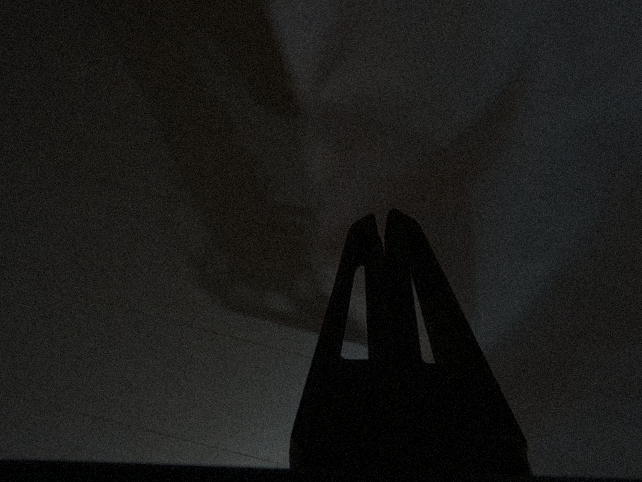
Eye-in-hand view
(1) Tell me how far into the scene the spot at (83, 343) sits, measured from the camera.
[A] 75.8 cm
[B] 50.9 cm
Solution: A
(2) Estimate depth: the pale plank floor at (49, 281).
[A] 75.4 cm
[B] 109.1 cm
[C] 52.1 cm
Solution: A
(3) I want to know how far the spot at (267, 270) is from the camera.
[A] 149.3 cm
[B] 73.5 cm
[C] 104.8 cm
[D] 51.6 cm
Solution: B
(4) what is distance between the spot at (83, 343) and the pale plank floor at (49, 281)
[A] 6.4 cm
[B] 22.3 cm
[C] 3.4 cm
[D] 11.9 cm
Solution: D
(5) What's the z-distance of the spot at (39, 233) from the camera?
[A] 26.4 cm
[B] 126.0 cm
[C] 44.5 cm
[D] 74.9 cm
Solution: D
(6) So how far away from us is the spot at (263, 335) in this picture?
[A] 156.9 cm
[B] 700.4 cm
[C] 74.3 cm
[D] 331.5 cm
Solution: C
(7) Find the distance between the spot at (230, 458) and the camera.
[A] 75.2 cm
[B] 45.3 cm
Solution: A
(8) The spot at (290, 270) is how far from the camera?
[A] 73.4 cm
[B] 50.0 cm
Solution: A
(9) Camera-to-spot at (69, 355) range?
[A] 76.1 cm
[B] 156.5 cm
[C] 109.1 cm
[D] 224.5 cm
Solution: A
